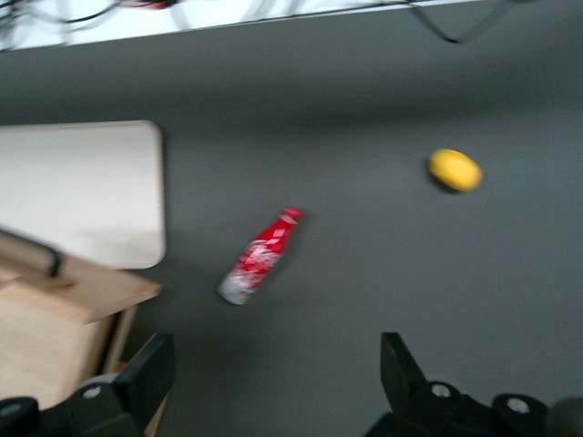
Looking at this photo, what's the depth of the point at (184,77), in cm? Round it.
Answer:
64
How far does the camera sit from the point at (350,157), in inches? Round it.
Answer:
25
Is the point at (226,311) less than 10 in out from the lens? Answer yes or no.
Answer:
no
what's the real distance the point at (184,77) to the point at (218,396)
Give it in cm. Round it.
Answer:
60
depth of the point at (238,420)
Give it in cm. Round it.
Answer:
66
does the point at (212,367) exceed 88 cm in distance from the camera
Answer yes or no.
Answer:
no
